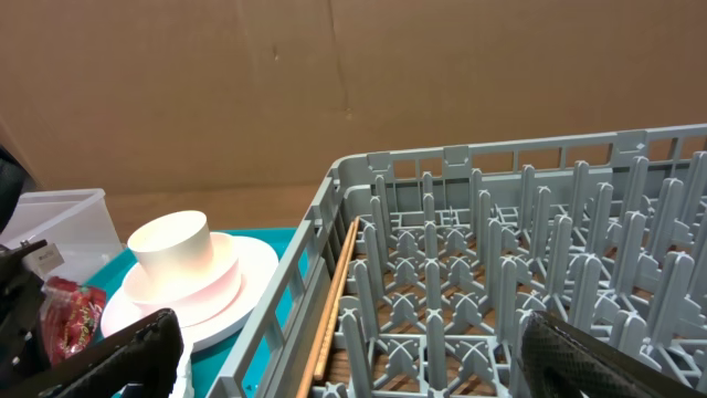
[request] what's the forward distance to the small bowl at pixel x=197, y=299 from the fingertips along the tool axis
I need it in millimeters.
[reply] 194 mm.
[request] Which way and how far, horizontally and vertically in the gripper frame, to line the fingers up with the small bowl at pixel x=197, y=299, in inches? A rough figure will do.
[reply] 6 in to the left and 6 in down.
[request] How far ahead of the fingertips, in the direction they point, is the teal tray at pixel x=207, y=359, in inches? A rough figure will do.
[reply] 6 in.
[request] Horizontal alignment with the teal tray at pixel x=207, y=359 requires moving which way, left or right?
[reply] Left.
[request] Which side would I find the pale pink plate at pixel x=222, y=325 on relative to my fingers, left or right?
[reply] Left.
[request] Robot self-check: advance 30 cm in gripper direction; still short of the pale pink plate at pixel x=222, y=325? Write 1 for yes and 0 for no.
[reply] 0
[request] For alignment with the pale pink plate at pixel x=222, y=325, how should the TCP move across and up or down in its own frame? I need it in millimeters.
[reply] 121 mm to the left and 177 mm down.
